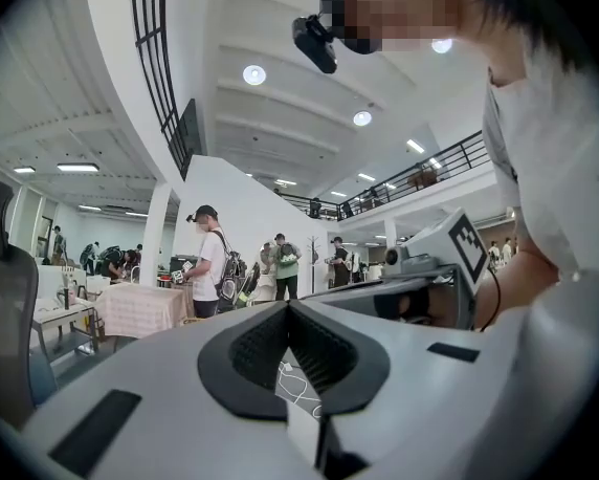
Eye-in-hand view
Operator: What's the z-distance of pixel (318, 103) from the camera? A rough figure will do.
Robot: About 4.1 m.
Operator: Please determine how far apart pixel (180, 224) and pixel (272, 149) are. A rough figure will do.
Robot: About 4.6 m.
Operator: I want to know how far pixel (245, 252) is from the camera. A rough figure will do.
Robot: About 3.5 m.
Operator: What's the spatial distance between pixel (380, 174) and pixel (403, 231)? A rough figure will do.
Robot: About 2.8 m.
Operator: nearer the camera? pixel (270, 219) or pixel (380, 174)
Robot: Pixel (270, 219).
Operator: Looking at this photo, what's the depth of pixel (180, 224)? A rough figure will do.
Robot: About 3.1 m.
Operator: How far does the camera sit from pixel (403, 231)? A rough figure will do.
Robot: About 5.6 m.
